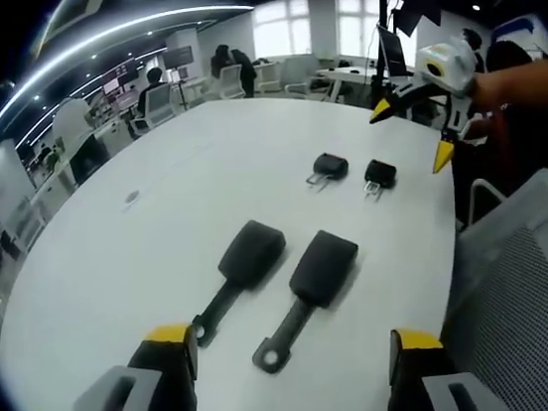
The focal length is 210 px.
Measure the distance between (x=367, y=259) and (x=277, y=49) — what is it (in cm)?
461.7

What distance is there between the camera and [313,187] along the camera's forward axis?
0.341 meters

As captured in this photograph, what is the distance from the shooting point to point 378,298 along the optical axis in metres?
0.189

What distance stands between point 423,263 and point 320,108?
632 mm

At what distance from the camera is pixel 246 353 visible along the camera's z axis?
16.5 cm

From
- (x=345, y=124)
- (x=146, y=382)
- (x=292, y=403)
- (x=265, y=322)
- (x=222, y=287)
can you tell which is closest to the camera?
(x=146, y=382)

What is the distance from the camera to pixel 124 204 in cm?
39.4

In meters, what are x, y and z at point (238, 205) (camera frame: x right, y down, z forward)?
(-0.055, 0.000, 0.328)

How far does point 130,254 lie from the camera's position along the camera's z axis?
0.274 m

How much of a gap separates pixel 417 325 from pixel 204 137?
25.76 inches

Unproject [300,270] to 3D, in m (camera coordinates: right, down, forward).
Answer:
(0.026, 0.065, 0.203)

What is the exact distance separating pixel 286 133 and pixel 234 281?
416mm

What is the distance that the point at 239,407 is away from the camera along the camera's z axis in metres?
0.123

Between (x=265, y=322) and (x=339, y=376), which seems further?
(x=265, y=322)

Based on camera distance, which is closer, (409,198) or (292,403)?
(292,403)

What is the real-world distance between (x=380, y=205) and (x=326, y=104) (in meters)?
0.578

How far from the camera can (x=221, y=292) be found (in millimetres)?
215

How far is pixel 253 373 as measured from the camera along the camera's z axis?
0.489 feet

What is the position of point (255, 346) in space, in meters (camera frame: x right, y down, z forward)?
(-0.020, 0.134, 0.169)

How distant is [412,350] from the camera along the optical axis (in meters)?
0.062

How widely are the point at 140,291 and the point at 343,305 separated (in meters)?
0.255

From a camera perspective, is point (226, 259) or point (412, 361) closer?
point (412, 361)

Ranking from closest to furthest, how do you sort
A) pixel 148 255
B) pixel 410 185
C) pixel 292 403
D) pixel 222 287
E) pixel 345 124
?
pixel 292 403 < pixel 222 287 < pixel 148 255 < pixel 410 185 < pixel 345 124
